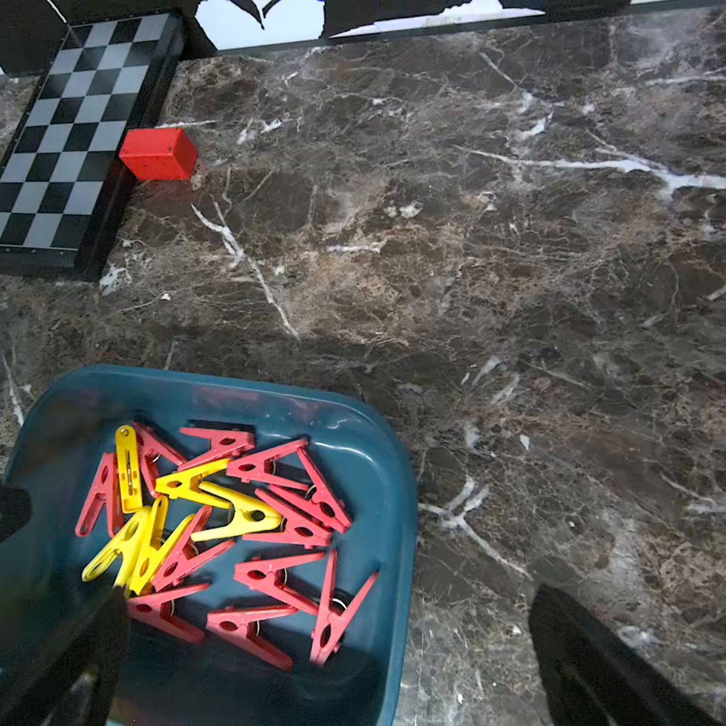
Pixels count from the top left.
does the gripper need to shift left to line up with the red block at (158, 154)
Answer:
yes
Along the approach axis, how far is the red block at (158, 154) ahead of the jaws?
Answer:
0.332 metres forward.
